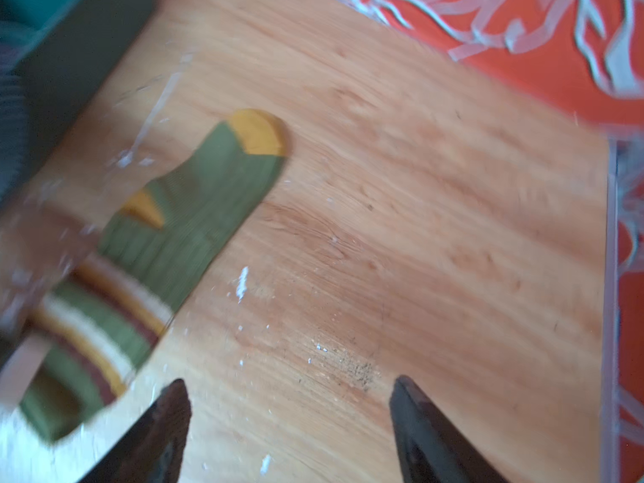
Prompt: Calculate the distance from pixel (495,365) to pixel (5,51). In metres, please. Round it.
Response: Approx. 0.52 m

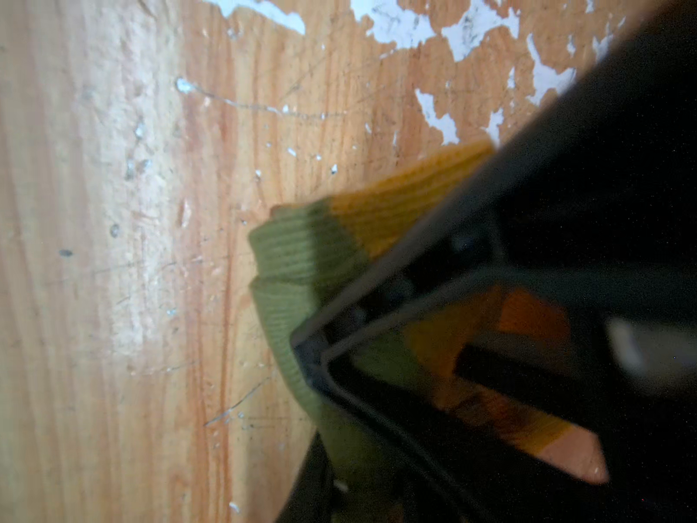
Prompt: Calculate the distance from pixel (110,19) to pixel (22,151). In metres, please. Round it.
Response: Approx. 0.04 m

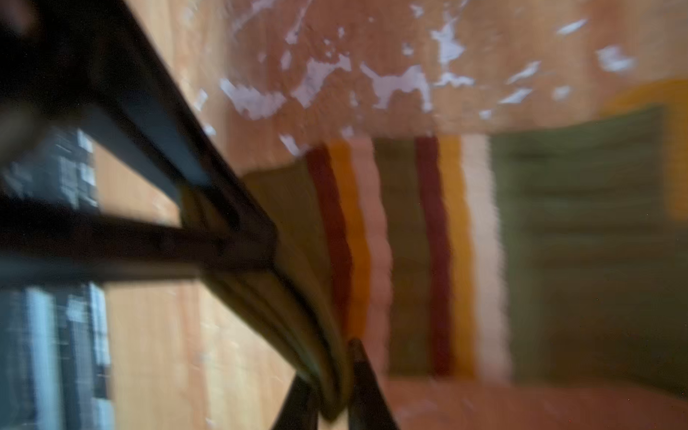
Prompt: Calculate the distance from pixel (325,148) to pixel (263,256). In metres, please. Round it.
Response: Approx. 0.06 m

